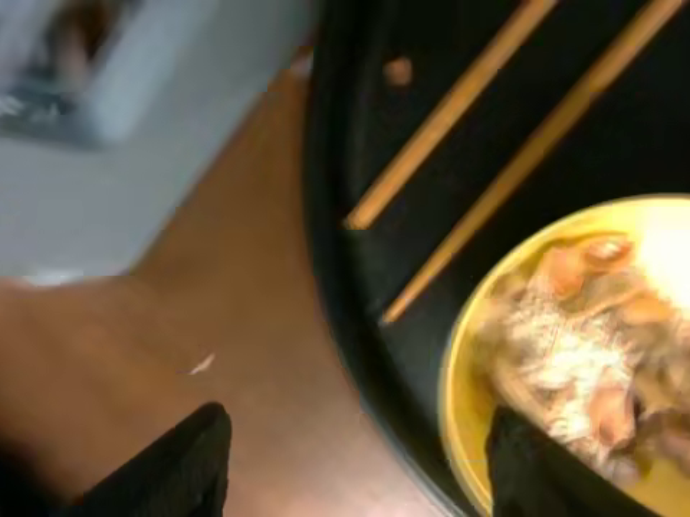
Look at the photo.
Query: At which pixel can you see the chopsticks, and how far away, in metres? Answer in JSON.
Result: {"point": [454, 106], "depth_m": 0.177}
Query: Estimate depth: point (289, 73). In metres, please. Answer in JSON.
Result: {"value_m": 0.187}
